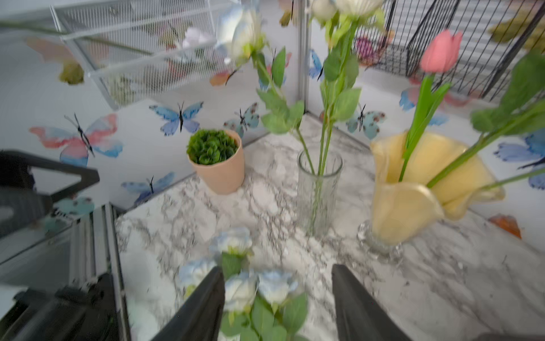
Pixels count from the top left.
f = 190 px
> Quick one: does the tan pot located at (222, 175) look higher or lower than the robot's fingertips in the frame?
In the frame, the tan pot located at (222, 175) appears higher than the robot's fingertips.
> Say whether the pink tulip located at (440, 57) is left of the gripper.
No
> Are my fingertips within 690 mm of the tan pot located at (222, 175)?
Yes
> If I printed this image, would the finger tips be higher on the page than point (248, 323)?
Yes.
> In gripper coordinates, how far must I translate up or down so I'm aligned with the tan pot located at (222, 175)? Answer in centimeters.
The up/down move of the end effector in its own frame that lines it up with the tan pot located at (222, 175) is 12.9 cm down.
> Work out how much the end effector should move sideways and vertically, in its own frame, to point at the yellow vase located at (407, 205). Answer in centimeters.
The gripper should go 17.1 cm right and 6.1 cm down.
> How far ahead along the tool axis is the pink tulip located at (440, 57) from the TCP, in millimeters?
205 mm more.
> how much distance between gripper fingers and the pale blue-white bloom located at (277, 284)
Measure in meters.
0.269 m.
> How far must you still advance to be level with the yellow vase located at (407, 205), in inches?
5.5 in ahead.
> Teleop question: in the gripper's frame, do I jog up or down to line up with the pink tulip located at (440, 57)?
In the gripper's frame, the vertical direction toward the pink tulip located at (440, 57) is up.
